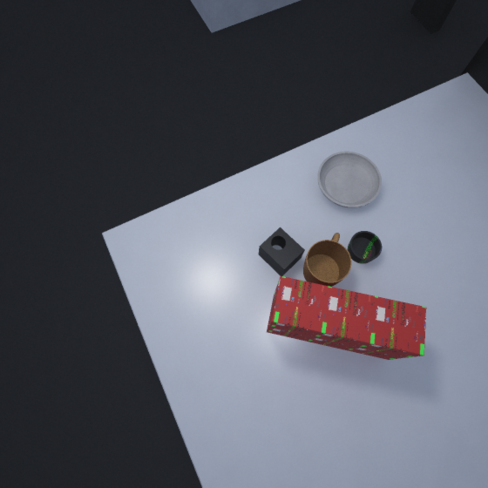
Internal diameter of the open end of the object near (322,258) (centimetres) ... 7.3 cm
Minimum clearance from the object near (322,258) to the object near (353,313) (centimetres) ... 2.4 cm
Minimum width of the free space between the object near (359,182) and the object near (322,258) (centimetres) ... 6.9 cm
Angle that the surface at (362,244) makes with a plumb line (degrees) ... 90 deg
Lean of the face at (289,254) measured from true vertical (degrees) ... 90 deg
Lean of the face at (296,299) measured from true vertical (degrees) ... 90 deg
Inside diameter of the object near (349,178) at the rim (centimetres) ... 11.9 cm
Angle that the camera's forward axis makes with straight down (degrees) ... 20 deg
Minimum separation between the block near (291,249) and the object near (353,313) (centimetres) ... 3.6 cm
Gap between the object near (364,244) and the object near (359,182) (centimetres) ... 5.2 cm
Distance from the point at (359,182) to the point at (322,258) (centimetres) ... 18.8 cm
